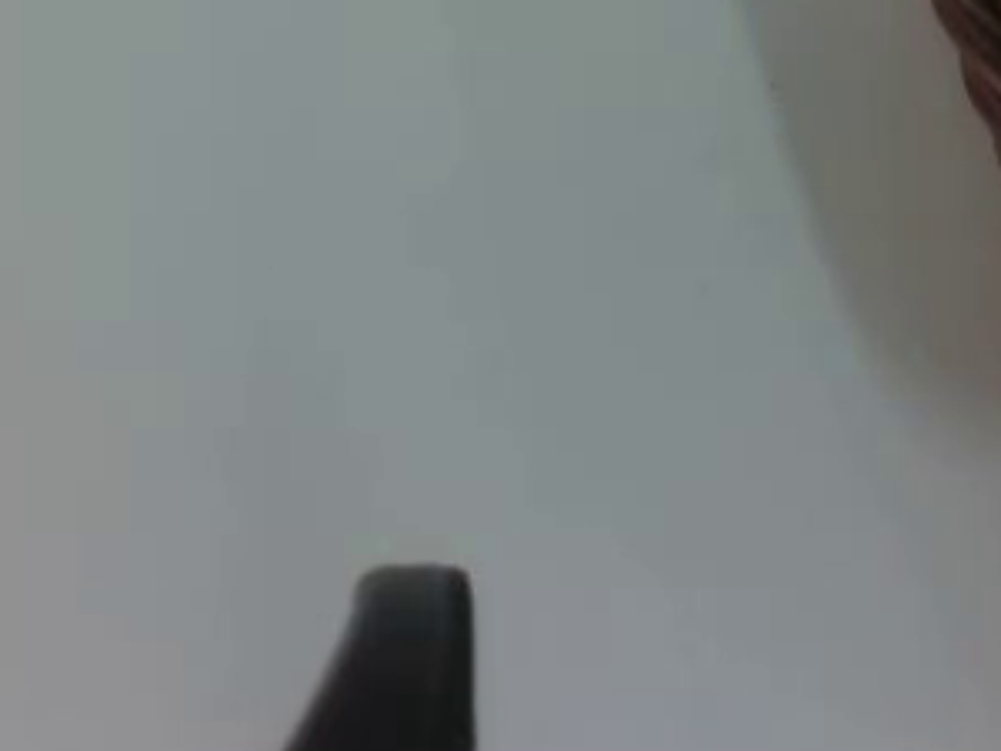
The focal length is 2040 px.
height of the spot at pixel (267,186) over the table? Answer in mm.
0 millimeters
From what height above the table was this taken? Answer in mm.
399 millimeters
